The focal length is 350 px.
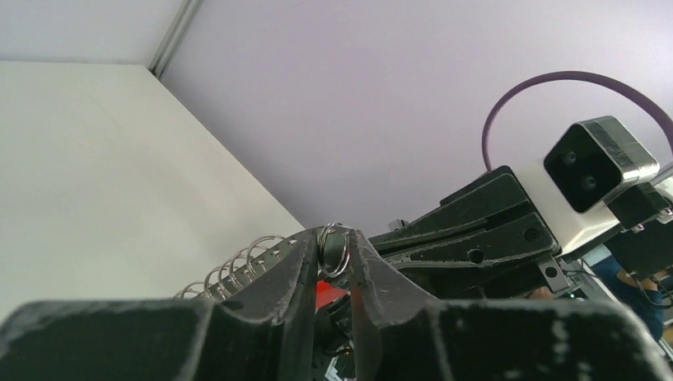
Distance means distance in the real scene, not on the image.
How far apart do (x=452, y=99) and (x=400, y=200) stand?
0.874ft

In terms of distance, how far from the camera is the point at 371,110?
2.751ft

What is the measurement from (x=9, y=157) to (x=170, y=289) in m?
0.310

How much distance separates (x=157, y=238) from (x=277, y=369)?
628mm

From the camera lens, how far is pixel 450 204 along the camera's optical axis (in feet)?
0.702

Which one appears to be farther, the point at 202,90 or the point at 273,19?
the point at 202,90

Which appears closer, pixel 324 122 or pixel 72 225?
pixel 72 225

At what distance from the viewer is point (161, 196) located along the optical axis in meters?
0.672

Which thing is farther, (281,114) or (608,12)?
(281,114)

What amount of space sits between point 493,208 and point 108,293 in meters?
0.520

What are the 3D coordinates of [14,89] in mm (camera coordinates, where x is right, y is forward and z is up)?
(-562, 614, 176)

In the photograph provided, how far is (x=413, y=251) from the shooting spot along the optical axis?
19.5 centimetres

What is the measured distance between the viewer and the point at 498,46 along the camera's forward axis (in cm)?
72.2

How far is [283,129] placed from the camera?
923 mm

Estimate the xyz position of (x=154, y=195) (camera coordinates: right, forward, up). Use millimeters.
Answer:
(-344, 664, -10)

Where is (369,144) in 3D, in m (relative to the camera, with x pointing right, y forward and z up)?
(0.080, 0.865, 0.111)

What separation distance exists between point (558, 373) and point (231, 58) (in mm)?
991

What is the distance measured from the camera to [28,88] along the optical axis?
0.633 meters

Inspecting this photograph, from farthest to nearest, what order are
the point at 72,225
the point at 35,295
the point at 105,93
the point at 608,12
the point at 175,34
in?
the point at 175,34, the point at 105,93, the point at 608,12, the point at 72,225, the point at 35,295

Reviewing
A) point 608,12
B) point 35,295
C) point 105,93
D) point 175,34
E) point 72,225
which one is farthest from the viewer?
point 175,34

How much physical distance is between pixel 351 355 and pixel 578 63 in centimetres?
73.2

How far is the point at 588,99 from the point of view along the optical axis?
70.8cm

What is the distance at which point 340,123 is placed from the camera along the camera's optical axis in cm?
87.2
